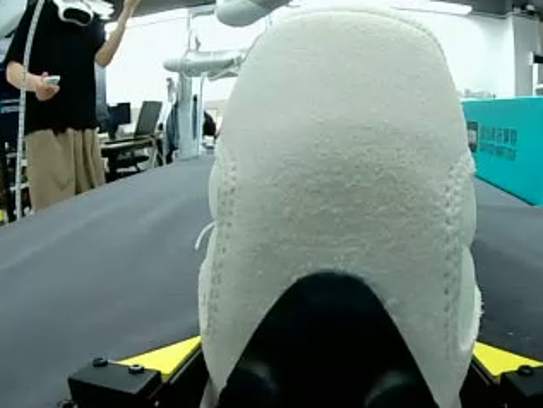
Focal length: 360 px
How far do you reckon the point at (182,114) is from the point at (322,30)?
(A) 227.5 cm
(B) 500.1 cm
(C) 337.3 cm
(A) 227.5 cm
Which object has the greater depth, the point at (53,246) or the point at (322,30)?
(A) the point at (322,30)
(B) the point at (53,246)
(B) the point at (53,246)
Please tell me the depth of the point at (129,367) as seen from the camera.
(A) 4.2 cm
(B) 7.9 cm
(B) 7.9 cm
